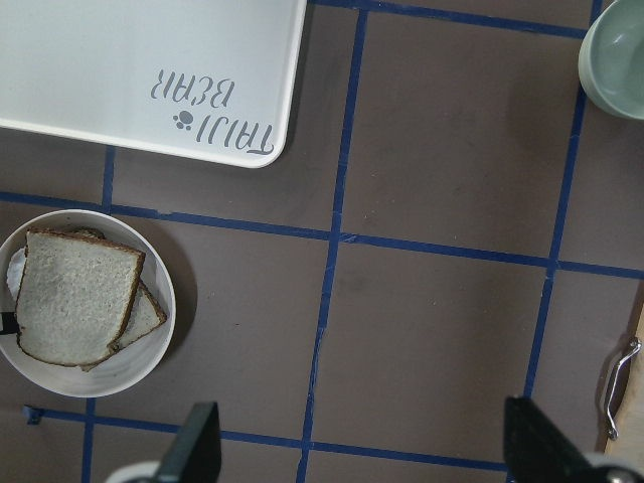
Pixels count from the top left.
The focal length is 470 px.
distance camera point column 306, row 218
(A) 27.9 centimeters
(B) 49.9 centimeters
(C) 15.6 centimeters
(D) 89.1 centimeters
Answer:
B
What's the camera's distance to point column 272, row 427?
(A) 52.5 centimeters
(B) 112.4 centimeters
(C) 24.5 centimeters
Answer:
A
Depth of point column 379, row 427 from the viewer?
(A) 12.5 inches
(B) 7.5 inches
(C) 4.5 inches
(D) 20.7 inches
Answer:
D
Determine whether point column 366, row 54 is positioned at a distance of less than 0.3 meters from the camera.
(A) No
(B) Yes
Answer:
A
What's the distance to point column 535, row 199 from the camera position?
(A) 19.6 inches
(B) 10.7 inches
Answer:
A
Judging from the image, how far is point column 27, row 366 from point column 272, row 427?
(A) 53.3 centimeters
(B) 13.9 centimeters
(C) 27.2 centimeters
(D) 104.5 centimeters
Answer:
C
